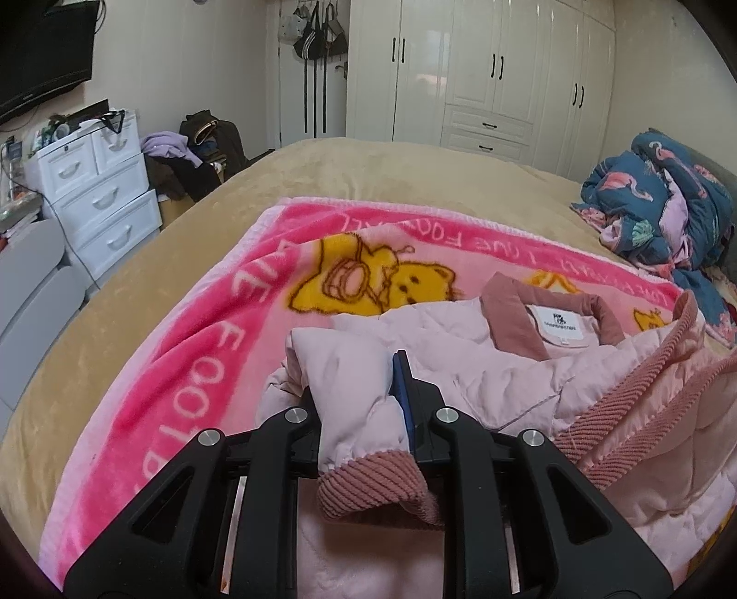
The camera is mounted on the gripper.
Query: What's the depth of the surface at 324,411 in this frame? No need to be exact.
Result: approx. 3 in
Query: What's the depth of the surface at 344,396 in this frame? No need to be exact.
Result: approx. 3 in
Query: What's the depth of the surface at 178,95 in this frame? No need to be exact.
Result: approx. 49 in
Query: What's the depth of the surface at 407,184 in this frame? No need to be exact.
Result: approx. 30 in
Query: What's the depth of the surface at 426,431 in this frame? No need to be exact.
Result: approx. 3 in
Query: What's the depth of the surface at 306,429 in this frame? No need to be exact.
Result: approx. 3 in
